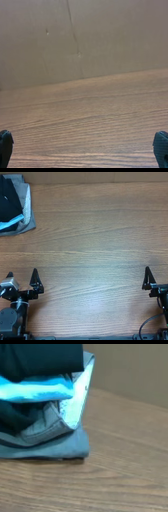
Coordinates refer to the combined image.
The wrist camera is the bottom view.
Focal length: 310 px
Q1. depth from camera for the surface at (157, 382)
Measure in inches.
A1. 23 inches

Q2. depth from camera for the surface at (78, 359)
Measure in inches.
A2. 14 inches

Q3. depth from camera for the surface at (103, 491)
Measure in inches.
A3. 14 inches

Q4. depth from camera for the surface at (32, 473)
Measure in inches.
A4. 14 inches

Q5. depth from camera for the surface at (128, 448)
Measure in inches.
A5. 18 inches

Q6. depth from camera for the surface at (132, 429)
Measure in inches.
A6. 20 inches

